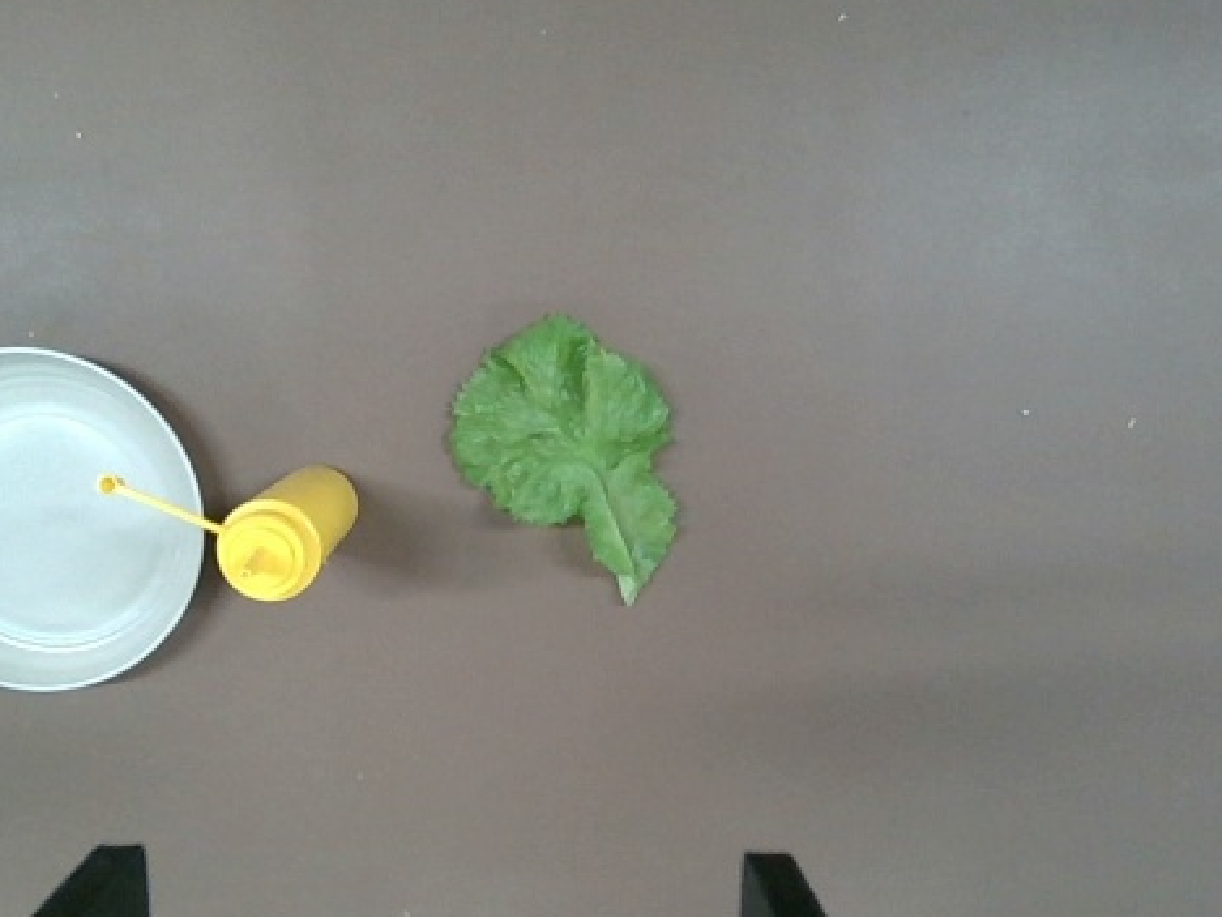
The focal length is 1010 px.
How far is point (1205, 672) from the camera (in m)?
0.614
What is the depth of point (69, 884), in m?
0.136
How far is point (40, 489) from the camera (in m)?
0.587
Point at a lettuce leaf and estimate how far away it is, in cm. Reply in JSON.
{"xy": [557, 419], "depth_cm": 57.4}
